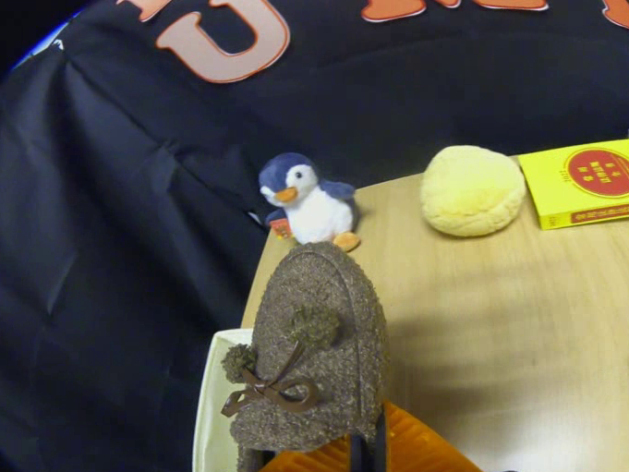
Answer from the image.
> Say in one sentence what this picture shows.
A gripper with orange fingers holds a fuzzy brown slipper near a table with a toy penguin, a fluffy yellow object and a yellow box on it.
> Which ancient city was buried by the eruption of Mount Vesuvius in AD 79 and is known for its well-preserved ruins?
Pompeii
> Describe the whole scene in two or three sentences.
A brown slipper with pompoms and a bow is held up close to the camera, with a pale container partly hidden behind it. On the table beyond are a plush penguin, a fluffy yellow object and a flat yellow box with a red circle. A black cloth with orange letters hangs in the background.
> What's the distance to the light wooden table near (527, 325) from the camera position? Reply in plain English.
Roughly 299 mm.
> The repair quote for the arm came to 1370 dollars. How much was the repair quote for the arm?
1370 dollars
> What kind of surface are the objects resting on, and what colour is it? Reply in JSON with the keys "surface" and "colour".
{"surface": "wooden table", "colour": "light brown"}
